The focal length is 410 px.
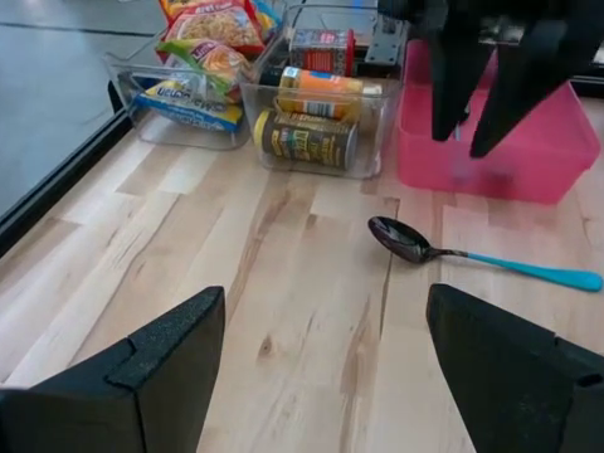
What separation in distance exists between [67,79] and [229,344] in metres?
3.11

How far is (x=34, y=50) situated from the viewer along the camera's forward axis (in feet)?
10.30

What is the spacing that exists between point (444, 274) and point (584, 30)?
0.715 feet

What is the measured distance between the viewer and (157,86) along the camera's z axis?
19.34 inches

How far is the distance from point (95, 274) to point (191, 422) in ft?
1.07

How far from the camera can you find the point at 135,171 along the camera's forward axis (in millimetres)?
474

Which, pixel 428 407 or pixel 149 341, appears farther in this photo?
pixel 428 407

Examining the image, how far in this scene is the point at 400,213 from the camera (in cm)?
41.7

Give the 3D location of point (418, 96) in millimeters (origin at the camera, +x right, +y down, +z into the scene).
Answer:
(165, -185, 585)

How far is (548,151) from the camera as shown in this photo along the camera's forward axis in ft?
1.24

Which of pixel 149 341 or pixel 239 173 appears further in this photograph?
pixel 239 173

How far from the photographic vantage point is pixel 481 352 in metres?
0.08

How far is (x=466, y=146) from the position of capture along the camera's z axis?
0.39 meters

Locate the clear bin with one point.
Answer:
(261, 139)

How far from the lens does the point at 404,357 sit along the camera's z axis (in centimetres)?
30.4

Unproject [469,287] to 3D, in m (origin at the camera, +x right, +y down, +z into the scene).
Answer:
(0.143, 0.052, 0.350)

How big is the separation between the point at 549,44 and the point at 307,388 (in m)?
0.25

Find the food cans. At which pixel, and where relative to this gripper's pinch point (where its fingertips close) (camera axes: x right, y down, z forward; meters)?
(312, 120), offset (0.004, -0.134, 0.330)

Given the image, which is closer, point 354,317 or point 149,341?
point 149,341
